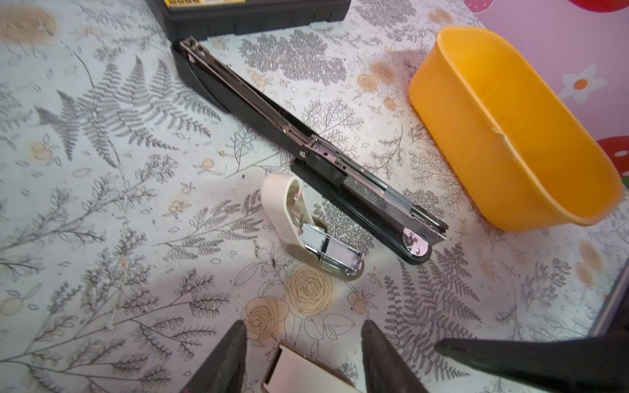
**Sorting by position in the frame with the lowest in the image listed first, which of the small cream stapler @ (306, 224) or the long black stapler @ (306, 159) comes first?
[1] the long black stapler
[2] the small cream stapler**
2

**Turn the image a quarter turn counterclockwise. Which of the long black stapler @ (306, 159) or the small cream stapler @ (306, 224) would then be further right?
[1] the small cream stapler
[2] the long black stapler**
1

